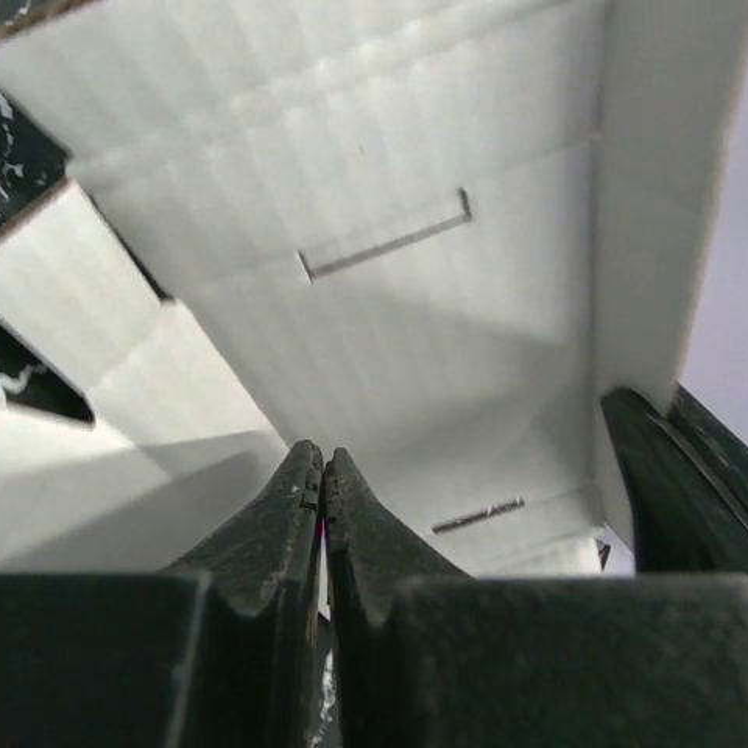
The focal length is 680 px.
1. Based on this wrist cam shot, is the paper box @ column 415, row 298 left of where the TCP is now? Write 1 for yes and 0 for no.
0
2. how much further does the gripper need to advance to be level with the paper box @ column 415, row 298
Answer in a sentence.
Moving straight along its axis, the tool tip reaches the level of the paper box @ column 415, row 298 after 1.6 cm.
